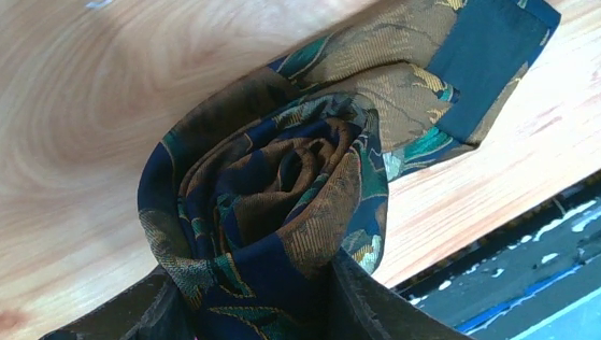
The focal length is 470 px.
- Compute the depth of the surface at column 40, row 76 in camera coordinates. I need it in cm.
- I'd estimate 12.7 cm.
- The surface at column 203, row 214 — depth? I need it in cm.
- Looks like 12.0 cm.
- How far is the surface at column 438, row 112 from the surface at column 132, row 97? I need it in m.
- Roughly 0.110 m in a straight line.
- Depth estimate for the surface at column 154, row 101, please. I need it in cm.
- About 14.5 cm.
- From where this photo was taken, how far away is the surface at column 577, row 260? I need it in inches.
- I'd say 13.3 in.
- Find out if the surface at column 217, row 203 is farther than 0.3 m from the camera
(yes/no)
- no
